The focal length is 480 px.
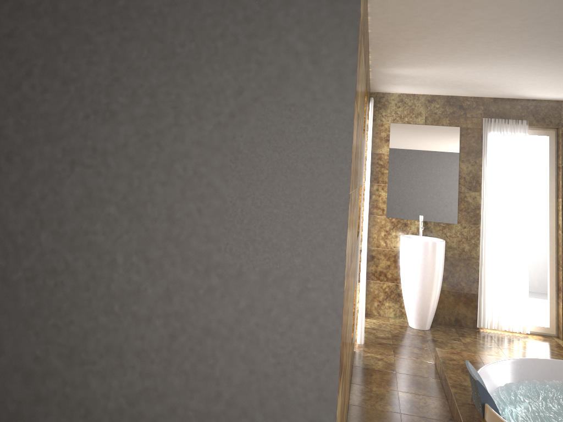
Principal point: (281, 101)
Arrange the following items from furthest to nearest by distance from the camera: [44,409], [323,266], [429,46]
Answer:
[429,46] → [44,409] → [323,266]

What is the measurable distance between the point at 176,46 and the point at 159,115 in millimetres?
300

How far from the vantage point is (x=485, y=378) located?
3340 mm

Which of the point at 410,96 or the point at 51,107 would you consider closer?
the point at 51,107

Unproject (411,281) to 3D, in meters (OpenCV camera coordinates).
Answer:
(1.33, 1.84, 4.86)

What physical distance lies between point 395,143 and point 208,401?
4098 millimetres

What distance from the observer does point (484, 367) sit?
3423 mm

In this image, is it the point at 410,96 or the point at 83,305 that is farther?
the point at 410,96

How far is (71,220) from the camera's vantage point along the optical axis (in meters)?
1.97

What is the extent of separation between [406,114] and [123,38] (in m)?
4.09

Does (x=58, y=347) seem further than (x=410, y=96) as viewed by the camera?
No

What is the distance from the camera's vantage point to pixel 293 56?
74.9 inches

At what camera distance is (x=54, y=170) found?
6.63 feet

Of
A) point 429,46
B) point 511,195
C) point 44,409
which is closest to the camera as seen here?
point 44,409

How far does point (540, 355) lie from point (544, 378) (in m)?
0.90

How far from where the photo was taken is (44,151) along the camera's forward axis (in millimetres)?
2043

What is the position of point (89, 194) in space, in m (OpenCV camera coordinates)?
(-0.80, 0.39, 1.97)

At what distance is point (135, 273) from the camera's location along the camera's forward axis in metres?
1.88

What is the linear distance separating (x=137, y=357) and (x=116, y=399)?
17 cm

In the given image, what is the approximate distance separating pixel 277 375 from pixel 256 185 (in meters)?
0.68

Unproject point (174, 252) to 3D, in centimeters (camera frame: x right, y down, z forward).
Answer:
(-42, 59, 187)

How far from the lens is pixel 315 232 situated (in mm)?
1778

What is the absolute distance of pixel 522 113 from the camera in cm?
529
